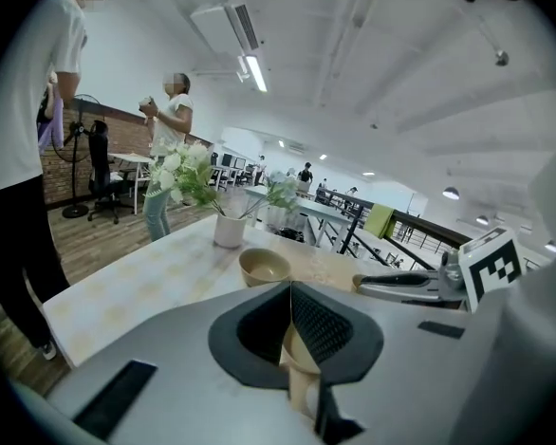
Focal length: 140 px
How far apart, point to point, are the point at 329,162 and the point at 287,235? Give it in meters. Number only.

3.970

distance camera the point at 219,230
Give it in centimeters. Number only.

37.6

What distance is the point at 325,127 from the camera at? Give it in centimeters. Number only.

333.9

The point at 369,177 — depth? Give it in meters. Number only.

4.592

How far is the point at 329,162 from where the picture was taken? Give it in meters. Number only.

4.792

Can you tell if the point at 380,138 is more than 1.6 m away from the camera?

Yes

